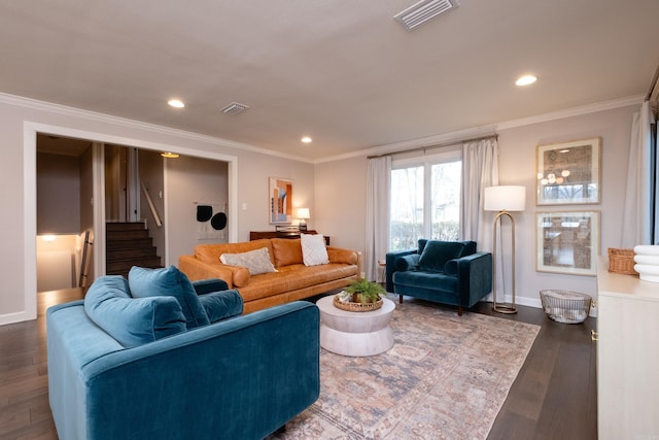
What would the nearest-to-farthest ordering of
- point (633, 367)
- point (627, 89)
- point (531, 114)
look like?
point (633, 367)
point (627, 89)
point (531, 114)

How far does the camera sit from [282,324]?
4.78 ft

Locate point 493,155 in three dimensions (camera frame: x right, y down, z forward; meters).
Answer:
(2.23, -0.88, 4.07)

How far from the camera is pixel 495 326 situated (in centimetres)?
321

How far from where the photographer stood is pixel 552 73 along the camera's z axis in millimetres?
2686

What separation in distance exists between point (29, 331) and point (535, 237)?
5.80 meters

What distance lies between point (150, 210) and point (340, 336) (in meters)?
5.44

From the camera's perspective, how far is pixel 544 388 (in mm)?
2041

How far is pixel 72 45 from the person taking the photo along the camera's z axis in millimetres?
2248

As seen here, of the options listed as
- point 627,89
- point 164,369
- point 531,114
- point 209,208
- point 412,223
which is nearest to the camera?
point 164,369

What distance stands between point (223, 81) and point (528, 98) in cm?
318

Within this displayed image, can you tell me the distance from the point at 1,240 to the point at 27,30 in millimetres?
2352

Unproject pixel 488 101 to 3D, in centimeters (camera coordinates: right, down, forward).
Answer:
(176, -131, 332)

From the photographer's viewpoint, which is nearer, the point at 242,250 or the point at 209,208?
the point at 242,250

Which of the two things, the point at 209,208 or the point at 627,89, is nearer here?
the point at 627,89

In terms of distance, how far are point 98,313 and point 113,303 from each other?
0.33 feet

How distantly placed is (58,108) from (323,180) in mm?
4131

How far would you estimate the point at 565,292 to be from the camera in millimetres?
3557

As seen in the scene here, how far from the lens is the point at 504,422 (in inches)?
67.3

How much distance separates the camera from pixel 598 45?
2.25 meters

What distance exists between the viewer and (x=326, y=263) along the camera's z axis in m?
4.55

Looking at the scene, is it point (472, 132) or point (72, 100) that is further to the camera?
point (472, 132)

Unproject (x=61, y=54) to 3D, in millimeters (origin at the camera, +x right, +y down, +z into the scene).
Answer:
(-2112, -1306, 2359)
